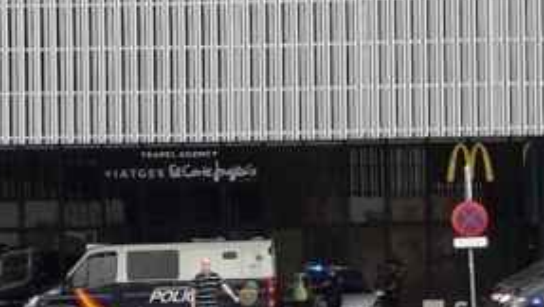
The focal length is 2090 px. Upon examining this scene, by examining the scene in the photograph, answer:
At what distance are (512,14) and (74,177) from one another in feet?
35.0

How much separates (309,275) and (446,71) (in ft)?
20.8

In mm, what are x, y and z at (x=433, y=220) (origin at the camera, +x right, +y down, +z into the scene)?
(3213, 1341, 41771)

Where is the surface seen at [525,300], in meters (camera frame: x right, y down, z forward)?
(3.66, 2.12, 30.23)

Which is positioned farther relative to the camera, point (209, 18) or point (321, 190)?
point (321, 190)

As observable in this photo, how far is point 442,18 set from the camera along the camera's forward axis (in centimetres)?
3484

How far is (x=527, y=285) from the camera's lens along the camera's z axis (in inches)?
1203

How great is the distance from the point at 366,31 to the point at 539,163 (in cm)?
486

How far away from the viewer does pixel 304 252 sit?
41708 mm

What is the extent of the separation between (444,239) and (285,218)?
10.5 feet

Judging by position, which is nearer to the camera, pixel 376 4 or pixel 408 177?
pixel 376 4

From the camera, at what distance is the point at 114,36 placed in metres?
34.8

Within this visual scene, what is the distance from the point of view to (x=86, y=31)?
3480 centimetres

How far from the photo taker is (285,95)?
34885 mm

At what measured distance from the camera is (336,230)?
4178 cm

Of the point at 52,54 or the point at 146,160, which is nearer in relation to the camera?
the point at 52,54

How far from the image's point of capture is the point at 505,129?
114 feet

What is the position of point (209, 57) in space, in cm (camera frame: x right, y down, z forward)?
(-105, -160, 3484)

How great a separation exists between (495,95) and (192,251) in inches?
240

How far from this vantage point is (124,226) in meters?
41.4

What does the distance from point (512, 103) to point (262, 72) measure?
4194mm
